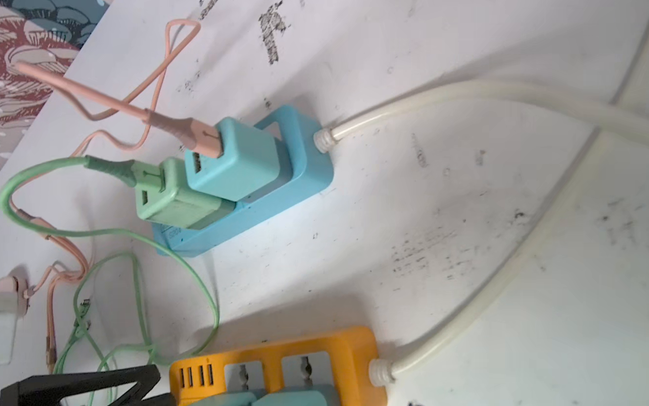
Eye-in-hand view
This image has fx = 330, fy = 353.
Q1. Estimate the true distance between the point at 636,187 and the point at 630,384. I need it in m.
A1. roughly 0.078 metres

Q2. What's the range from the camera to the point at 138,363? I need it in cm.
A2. roughly 31.1 centimetres

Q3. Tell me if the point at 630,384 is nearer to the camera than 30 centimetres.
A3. yes

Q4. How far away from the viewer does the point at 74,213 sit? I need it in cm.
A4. roughly 42.3 centimetres

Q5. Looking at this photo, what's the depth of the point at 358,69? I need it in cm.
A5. roughly 22.7 centimetres

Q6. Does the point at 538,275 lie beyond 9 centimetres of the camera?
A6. yes

